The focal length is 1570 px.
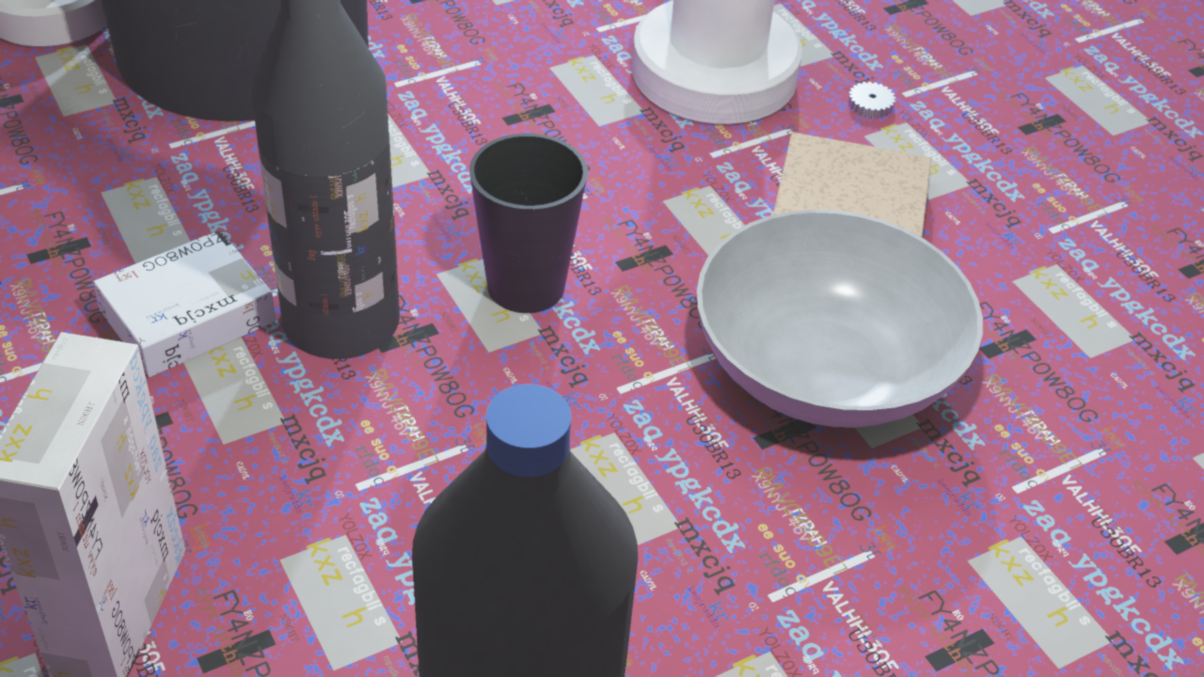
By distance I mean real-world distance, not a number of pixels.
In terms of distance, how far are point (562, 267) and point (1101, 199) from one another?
0.416 m

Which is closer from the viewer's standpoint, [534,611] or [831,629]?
[534,611]

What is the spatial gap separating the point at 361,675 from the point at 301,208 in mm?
268

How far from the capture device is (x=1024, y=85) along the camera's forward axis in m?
1.237

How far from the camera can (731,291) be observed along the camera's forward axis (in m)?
1.018

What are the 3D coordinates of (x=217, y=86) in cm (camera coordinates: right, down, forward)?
(-27.8, -18.2, 113.1)

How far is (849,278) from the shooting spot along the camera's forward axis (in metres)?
1.043

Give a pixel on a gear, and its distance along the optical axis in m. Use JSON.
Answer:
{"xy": [871, 100], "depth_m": 1.199}

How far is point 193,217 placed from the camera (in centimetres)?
107.9

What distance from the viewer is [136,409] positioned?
0.776 metres

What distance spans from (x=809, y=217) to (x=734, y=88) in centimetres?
16.8

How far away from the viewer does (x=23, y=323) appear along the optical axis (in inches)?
39.40

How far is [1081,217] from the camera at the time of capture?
112.7 centimetres

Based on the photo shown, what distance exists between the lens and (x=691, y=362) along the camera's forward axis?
1006 millimetres

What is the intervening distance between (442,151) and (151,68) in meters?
0.218

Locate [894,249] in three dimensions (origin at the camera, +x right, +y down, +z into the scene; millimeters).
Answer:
(192, -59, 1032)

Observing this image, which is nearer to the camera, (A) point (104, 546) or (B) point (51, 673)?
(A) point (104, 546)

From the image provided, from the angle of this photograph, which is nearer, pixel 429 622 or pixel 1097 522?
pixel 429 622
